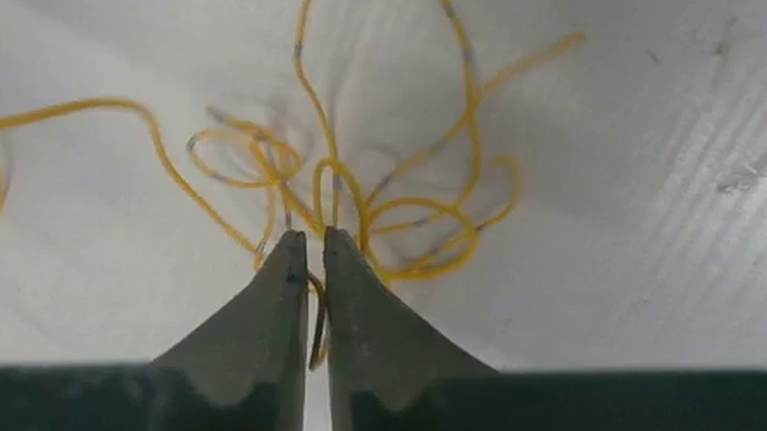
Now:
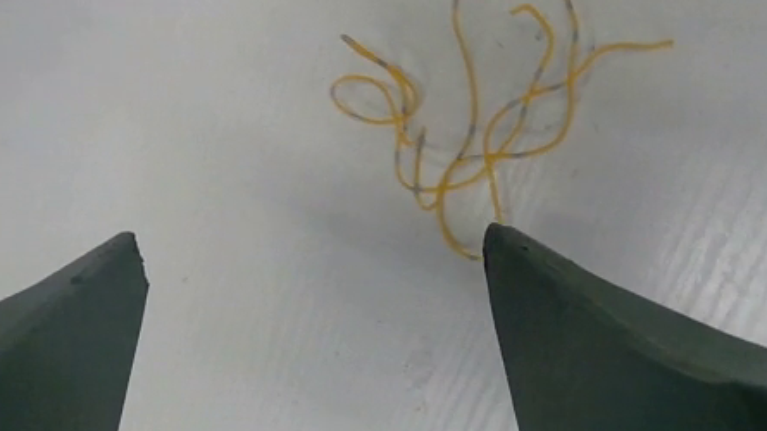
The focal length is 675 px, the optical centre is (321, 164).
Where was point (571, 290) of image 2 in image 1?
on the gripper
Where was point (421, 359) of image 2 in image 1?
out of view
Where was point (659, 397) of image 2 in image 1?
on the gripper
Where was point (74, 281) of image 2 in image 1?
on the gripper
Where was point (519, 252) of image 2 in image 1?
on the gripper
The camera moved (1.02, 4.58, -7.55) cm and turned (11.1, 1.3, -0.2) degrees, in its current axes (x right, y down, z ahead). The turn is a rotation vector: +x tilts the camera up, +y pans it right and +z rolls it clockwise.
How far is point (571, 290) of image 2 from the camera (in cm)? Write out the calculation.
In image 1: it moves with the camera, so can't triangulate
Estimated depth ≈ 10.3 cm
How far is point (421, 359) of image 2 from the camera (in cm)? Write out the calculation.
In image 1: out of view, so can't triangulate
Estimated depth ≈ 23.0 cm
